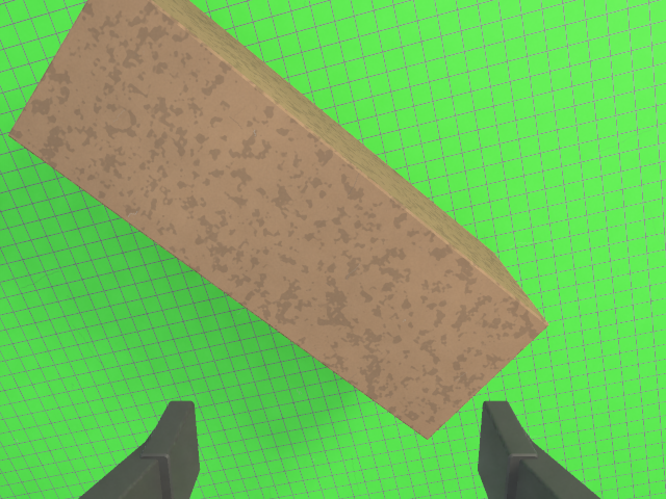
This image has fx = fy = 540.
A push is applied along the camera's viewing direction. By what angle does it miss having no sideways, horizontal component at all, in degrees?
19 deg

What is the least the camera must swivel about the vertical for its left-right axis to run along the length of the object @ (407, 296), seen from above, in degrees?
39 deg

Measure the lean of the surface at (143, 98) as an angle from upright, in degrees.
90 deg

